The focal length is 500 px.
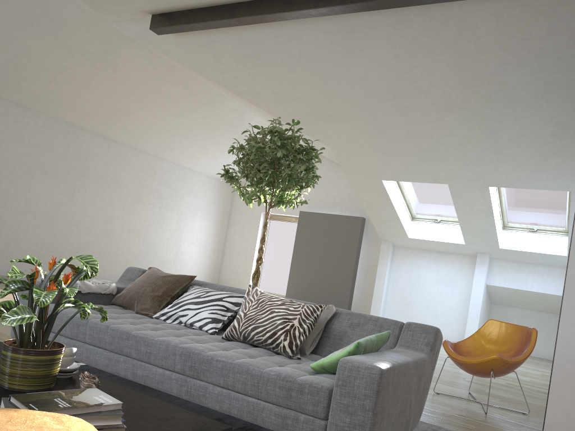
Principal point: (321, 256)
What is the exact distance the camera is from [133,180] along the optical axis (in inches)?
400

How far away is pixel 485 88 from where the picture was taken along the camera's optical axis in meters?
5.48

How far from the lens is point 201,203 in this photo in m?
12.0

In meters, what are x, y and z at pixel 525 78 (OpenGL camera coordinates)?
(2.11, 1.85, -5.17)

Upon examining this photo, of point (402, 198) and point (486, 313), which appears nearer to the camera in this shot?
point (402, 198)

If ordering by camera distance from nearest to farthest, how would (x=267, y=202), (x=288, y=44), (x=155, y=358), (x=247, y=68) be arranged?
(x=155, y=358) < (x=267, y=202) < (x=288, y=44) < (x=247, y=68)

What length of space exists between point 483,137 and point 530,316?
454 cm

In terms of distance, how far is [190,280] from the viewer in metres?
3.49

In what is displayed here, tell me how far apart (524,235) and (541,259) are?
50 centimetres

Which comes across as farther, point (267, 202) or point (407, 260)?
point (407, 260)

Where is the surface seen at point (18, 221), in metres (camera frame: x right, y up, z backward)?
(-5.01, 0.59, -8.22)

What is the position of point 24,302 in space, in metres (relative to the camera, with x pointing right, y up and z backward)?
(-1.88, -0.29, -3.16)

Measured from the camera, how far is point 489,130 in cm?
605

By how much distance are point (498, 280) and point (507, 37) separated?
500 cm

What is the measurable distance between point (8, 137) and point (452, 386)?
7.65 meters

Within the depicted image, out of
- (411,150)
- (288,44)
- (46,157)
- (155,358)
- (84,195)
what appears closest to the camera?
(155,358)

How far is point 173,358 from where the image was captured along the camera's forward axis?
254 centimetres

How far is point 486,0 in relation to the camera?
179 inches

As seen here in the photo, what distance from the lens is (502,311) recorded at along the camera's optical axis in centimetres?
961

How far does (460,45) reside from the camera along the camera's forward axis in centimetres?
507

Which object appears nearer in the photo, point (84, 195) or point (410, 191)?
point (410, 191)

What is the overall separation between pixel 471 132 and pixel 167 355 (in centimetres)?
493

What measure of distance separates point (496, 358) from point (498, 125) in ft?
10.4
